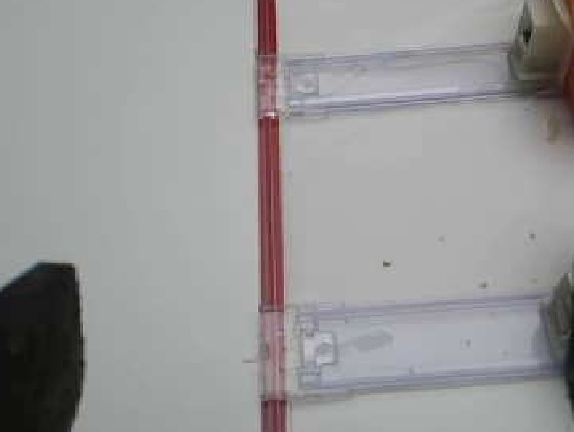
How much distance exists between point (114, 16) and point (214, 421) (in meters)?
0.230

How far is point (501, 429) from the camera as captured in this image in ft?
1.036

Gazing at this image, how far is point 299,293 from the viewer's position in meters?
0.350

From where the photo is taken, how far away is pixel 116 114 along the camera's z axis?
0.404 metres

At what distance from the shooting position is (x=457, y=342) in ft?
1.092

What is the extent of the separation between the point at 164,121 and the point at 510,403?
21.0 cm

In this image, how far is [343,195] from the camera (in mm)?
370

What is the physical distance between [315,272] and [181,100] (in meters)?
0.119

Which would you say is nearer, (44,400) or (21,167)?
(44,400)

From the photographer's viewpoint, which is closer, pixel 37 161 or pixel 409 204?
pixel 409 204

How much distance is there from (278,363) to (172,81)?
0.162 metres

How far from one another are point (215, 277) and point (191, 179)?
5.3 cm

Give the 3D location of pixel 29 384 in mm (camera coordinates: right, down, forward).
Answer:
(-33, 21, 106)

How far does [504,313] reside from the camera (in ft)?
1.103

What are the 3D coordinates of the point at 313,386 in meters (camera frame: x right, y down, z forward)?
(0.011, 0.069, 0.331)

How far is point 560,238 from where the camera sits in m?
0.349

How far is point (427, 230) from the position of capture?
0.357 metres

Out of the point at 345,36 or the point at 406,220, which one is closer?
the point at 406,220

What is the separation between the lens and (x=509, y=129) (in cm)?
37.8

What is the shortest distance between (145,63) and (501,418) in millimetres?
248

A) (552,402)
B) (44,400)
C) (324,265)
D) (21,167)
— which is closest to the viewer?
(44,400)

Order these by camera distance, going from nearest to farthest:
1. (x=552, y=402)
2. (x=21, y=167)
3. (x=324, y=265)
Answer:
(x=552, y=402) → (x=324, y=265) → (x=21, y=167)

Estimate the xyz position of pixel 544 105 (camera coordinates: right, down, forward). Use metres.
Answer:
(0.128, -0.055, 0.382)
